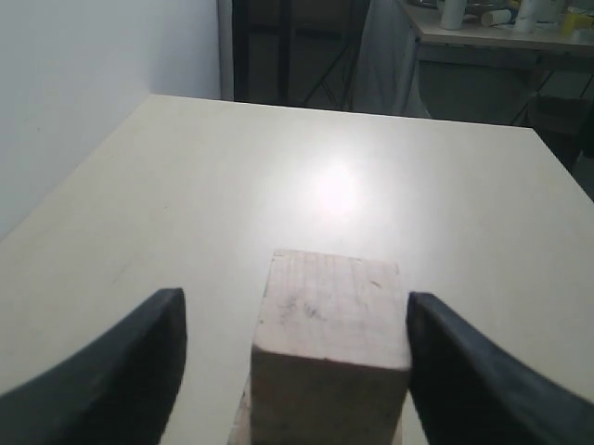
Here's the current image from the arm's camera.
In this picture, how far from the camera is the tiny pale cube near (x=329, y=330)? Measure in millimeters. 111
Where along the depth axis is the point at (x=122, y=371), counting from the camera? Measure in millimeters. 80
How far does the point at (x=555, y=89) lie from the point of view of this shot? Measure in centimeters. 248.1
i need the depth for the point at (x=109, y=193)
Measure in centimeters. 55.9
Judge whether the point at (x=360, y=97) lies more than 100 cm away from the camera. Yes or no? yes
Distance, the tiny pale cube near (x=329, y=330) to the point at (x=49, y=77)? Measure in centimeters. 53.5
